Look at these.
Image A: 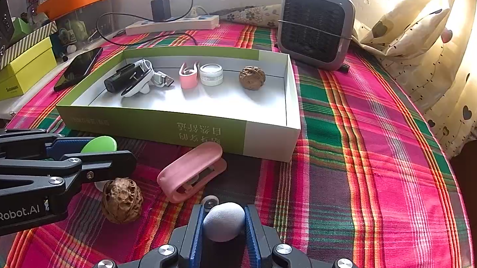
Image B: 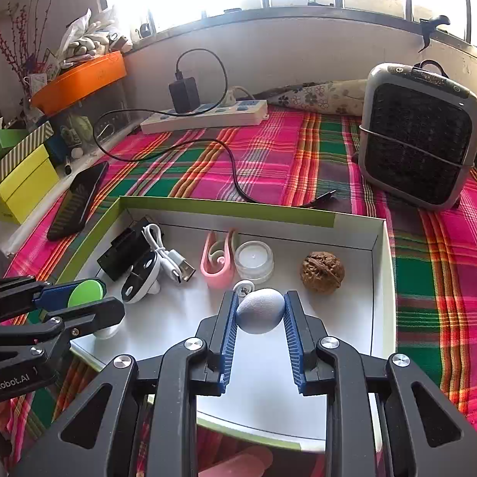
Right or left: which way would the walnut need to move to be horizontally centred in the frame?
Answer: left
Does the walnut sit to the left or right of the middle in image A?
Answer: left
